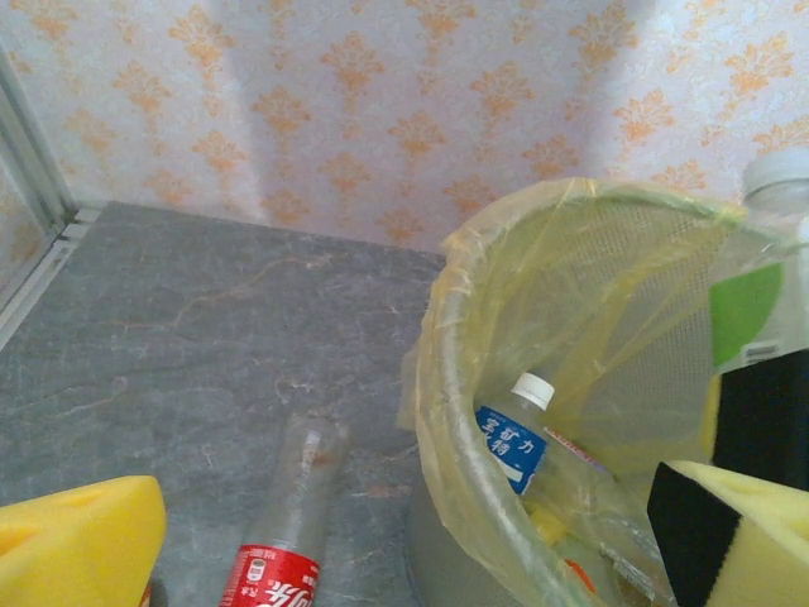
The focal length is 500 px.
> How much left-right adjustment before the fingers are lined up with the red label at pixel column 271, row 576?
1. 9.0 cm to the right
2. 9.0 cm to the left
2
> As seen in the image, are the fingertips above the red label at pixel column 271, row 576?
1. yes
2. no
1
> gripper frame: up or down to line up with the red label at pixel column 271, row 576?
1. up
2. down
2
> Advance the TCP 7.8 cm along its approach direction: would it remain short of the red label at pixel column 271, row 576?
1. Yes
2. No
1
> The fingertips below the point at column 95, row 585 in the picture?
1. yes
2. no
2
